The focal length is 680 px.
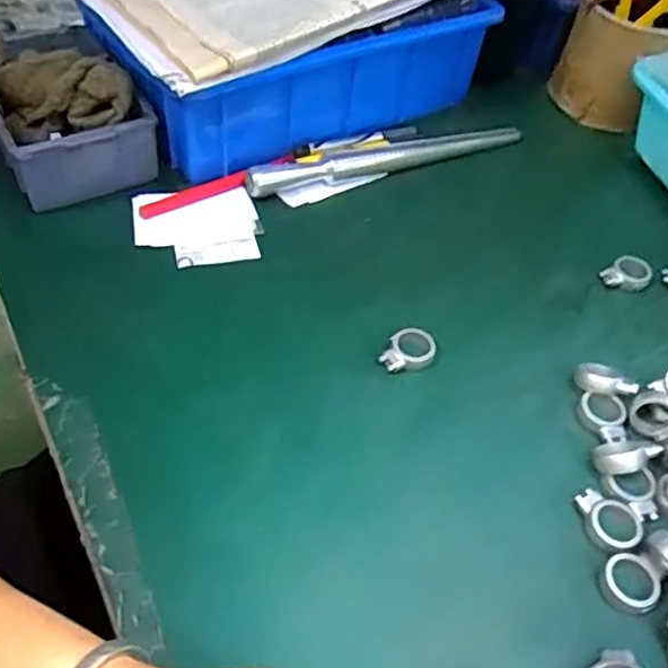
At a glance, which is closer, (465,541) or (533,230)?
(465,541)

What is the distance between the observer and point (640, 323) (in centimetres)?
44.8

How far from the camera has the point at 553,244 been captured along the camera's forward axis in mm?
493

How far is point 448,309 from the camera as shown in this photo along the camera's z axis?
0.44 m

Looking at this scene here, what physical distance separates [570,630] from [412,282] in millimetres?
224

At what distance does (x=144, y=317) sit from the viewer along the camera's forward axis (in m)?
0.41

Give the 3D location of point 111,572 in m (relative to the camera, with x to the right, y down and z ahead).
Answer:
(-0.100, 0.107, 0.309)

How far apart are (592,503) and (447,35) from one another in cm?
36.1

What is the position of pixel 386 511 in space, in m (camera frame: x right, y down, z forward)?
(0.026, 0.089, 0.344)

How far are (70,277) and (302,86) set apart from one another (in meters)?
0.20

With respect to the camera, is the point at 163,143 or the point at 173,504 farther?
the point at 163,143

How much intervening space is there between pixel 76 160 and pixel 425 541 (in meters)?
0.32

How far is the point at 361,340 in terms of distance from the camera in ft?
1.34

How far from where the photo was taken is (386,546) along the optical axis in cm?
33.0

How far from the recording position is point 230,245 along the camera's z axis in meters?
0.46

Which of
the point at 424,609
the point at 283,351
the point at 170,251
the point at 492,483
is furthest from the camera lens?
the point at 170,251

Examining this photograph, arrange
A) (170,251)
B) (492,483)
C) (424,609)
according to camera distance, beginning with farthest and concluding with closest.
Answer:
(170,251), (492,483), (424,609)

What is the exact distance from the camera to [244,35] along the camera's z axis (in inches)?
18.71

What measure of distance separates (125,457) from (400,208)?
26.4cm

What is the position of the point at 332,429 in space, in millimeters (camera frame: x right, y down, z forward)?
(-1, 52, 373)

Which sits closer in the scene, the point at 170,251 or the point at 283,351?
the point at 283,351

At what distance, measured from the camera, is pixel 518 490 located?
359 millimetres

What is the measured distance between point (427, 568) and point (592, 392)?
0.474ft
